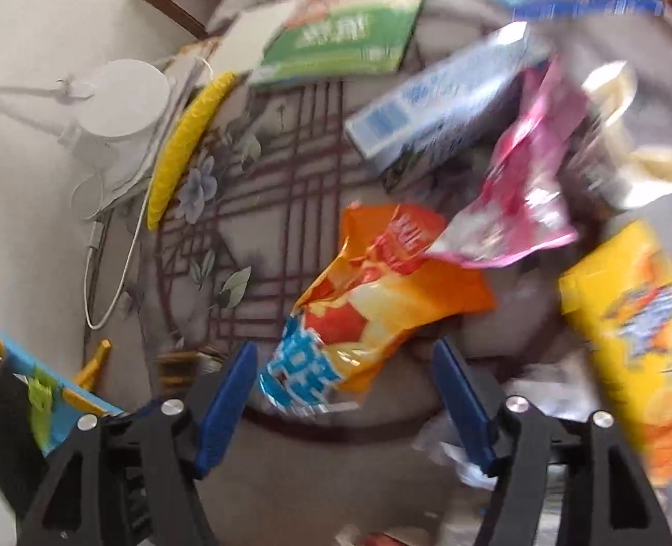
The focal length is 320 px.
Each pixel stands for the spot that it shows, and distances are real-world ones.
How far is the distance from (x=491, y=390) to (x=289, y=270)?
0.177 m

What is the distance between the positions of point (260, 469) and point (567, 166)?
11.23 inches

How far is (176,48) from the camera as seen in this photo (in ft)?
1.864

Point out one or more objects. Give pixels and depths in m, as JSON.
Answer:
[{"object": "orange-and-blue snack bag", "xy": [374, 309], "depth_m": 0.142}, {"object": "table", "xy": [296, 480], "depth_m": 0.189}]

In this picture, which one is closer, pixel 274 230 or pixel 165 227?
pixel 274 230

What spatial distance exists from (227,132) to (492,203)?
0.984 ft

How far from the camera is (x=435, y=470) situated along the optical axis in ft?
0.506

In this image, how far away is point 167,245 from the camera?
1.045ft

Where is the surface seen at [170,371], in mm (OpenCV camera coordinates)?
(-113, 68, 189)

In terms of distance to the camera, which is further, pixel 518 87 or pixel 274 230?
pixel 274 230

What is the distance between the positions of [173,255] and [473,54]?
32.7 cm

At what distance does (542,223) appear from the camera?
12.5 cm

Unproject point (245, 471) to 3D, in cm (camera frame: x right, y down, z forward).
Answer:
(-7.1, 15.5, 20.7)

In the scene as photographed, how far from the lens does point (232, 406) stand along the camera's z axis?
0.090m

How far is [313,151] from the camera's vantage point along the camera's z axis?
255 millimetres

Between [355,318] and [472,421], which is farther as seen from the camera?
[355,318]

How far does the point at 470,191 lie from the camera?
18.7 centimetres

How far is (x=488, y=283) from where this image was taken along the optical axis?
0.557 ft
